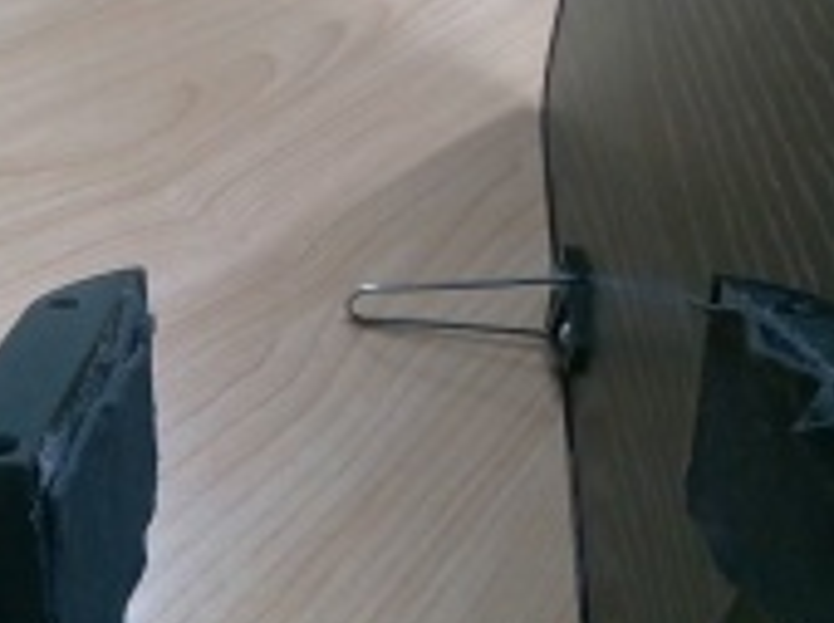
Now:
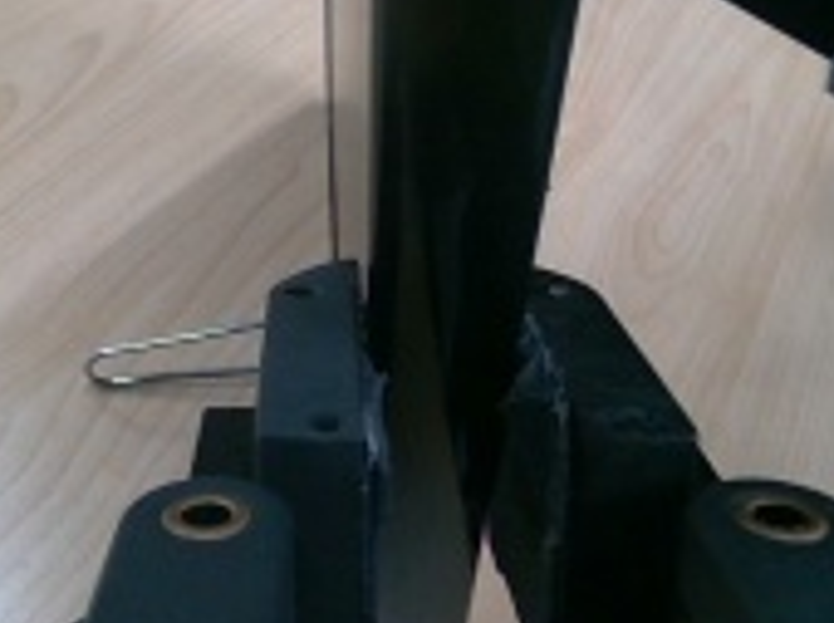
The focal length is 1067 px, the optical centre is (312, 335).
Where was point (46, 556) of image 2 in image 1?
[312, 457]
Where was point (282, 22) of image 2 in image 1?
[501, 35]
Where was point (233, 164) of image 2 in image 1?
[462, 150]
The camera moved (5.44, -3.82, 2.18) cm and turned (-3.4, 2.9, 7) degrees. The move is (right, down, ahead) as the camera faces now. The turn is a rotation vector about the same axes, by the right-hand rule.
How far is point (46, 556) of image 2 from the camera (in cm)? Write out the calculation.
Same point in image 1: (312, 457)
Lens distortion: small
Without the rotation = (312, 457) rotated by (3.4, -2.9, -7) degrees = (269, 396)
Shift in x = 269 - 46 = 223 px
Pixels from centre = 269 - 312 = -43 px
Depth = (focal length × move right - pixels from centre × move ahead) / shift = (1067 × 5.44 - (-43) × 2.18) / 223 = (5804.48 - (-93.74)) / 223 = 5898.22 / 223 = 26.4 cm
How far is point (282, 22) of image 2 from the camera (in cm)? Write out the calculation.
Same point in image 1: (501, 35)
Lens distortion: small
Without the rotation = (501, 35) rotated by (3.4, -2.9, -7) degrees = (407, -50)
Shift in x = 407 - 282 = 125 px
Pixels from centre = 407 - 312 = 95 px
Depth = (focal length × move right - pixels from centre × move ahead) / shift = (1067 × 5.44 - 95 × 2.18) / 125 = (5804.48 - 207.1) / 125 = 5597.38 / 125 = 44.8 cm
